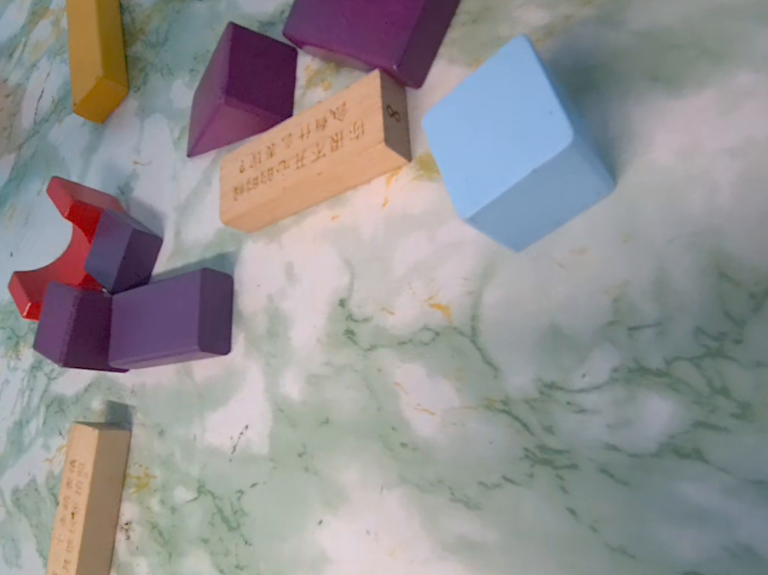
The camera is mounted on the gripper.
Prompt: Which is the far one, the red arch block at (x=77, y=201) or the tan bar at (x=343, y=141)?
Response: the red arch block

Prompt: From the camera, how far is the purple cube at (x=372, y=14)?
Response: 17.5cm

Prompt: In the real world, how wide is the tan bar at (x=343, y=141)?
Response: 2.8cm

